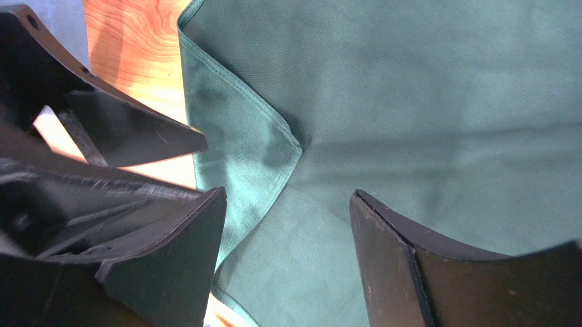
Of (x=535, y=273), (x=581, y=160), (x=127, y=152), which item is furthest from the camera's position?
(x=127, y=152)

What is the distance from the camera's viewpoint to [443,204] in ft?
0.577

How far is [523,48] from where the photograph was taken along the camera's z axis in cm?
15.3

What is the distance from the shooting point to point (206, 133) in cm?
24.5

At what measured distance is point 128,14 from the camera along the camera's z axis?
26.9 centimetres

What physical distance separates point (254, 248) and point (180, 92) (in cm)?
14.6

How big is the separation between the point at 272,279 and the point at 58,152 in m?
0.169

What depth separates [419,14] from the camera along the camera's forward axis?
0.565 ft

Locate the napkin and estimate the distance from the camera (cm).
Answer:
[423, 102], 17.5 cm

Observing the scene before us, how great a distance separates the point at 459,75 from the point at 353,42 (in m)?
0.067

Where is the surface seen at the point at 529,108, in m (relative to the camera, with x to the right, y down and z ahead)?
(0.128, -0.029, 0.153)

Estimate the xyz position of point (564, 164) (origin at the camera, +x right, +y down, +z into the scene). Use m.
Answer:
(0.143, 0.001, 0.149)

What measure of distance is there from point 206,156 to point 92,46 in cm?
17.8

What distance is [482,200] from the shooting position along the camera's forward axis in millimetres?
167

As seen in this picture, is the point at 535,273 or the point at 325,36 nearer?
the point at 535,273

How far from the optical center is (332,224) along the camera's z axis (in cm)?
20.6

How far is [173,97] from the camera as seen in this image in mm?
256

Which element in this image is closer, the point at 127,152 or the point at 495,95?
the point at 495,95
